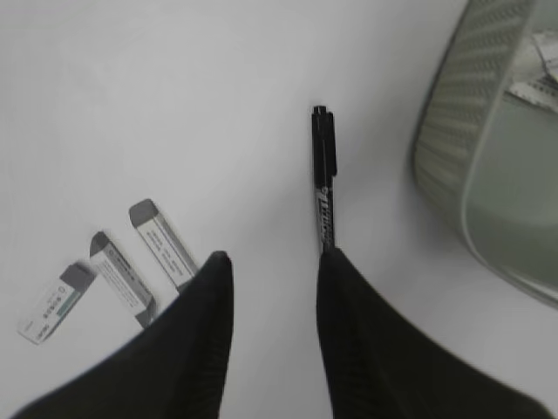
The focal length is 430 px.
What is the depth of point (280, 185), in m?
0.269
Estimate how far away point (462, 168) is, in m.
0.194
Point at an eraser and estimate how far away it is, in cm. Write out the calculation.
Pixel: (148, 220)
Edges: (151, 252), (176, 235)
Apparent span = √((176 − 151)² + (252 − 235)²) = 30 px
Real span ≈ 1.8 cm
Distance from the camera = focal length × real span / apparent span = 430 × 1.8 / 30 = 25.8 cm
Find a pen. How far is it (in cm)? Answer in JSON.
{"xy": [323, 118], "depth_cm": 25.2}
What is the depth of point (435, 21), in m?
0.251
